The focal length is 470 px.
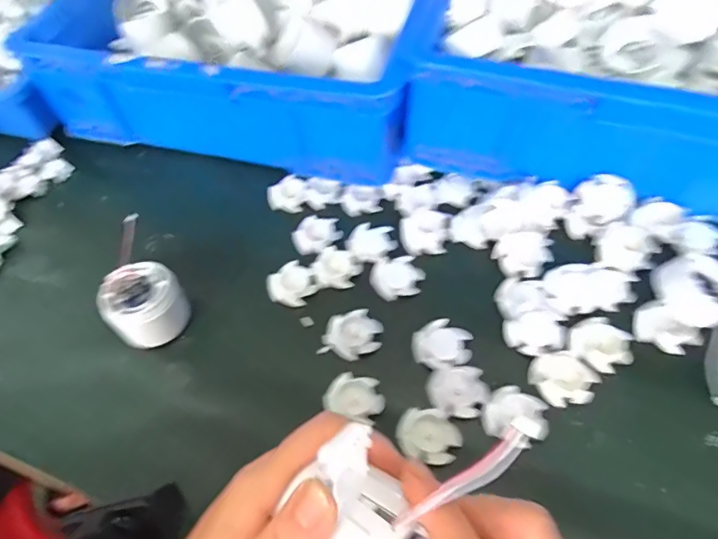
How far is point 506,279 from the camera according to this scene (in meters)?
0.41

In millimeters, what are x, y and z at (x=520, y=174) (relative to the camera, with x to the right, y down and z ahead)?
(150, -89, 446)

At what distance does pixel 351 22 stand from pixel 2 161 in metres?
0.44

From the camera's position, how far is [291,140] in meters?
0.46

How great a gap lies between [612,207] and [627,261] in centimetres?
5.1

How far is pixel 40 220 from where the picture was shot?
1.573 ft

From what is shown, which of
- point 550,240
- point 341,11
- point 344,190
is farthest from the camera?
point 341,11

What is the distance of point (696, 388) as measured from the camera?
0.36 metres

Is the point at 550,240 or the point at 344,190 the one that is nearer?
the point at 550,240

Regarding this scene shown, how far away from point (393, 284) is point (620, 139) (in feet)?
0.74

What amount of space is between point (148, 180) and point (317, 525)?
448mm

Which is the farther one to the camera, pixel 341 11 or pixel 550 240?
pixel 341 11

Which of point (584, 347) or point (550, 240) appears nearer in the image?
point (584, 347)

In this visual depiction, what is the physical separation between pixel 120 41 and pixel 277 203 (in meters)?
0.28

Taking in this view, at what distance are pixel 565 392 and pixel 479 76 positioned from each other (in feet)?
0.84

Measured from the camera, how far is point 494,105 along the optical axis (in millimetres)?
403

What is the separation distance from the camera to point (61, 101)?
1.684 ft

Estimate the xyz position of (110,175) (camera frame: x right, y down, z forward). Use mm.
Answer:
(-283, -107, 514)

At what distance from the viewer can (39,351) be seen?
39.7 cm

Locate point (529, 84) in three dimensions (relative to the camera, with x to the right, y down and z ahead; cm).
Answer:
(13.7, -14.9, 38.5)

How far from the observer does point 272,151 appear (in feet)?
1.56

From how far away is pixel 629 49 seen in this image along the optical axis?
48.9cm

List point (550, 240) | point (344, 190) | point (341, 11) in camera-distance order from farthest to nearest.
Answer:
point (341, 11) → point (344, 190) → point (550, 240)
